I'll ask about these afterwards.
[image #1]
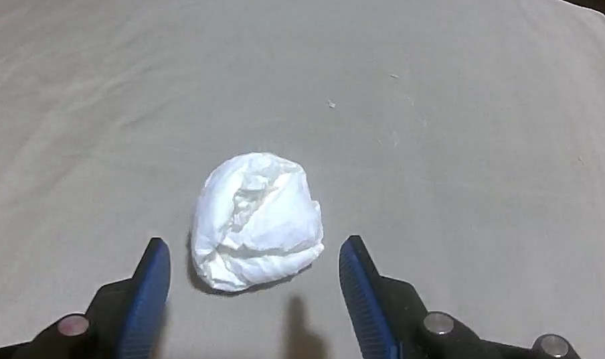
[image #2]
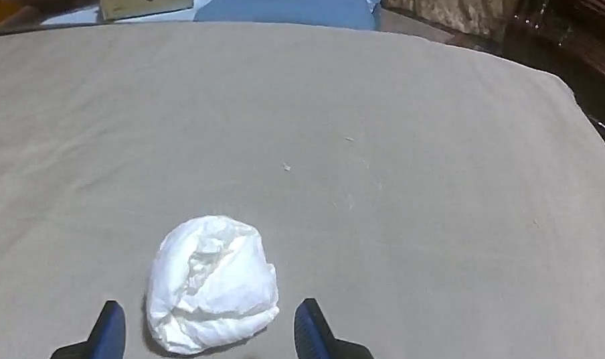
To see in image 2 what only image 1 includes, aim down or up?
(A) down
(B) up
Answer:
A
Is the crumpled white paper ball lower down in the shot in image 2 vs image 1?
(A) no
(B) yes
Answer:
B
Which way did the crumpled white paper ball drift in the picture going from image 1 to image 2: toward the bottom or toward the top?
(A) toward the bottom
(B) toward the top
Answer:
A
